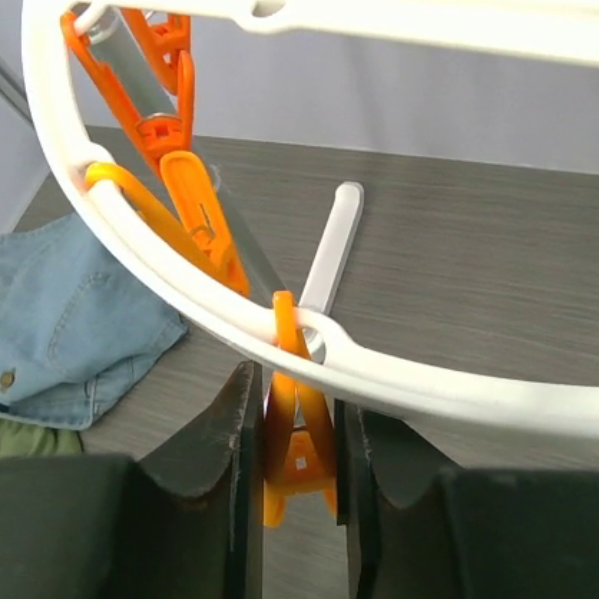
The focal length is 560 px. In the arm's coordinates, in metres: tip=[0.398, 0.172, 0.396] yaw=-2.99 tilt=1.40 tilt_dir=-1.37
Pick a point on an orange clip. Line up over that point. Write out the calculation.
Orange clip: pixel (297, 436)
Where the gripper would land: (309, 380)
Error right in the picture ≈ 0.003 m
Error up in the picture ≈ -0.022 m
Picture right, in the arm's axes = (cos(yaw), sin(yaw)) = (cos(-2.99), sin(-2.99)) = (-0.989, -0.151)
Picture up, in the arm's axes = (-sin(yaw), cos(yaw)) = (0.151, -0.989)
Move = error right × picture right + error up × picture up = 0.003 × (-0.989, -0.151) + (-0.022) × (0.151, -0.989) = (-0.006, 0.021) m
New position = tip + move = (0.398, 0.172) + (-0.006, 0.021) = (0.392, 0.193) m
Distance to move = √((-0.006)² + 0.021²) = 0.022 m
Lined up to begin with (within 0.02 m)? 0.022 ≥ 0.02, so no
